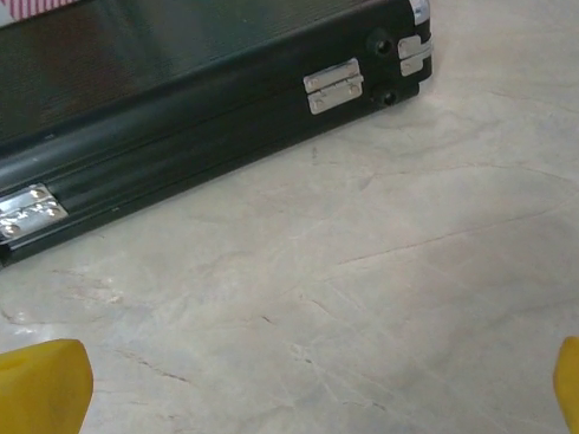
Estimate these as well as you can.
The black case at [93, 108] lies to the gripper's left.
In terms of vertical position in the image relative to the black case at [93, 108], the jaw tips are further down.
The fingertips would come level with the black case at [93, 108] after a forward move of 0.153 metres.
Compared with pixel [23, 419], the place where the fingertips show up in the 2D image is higher.
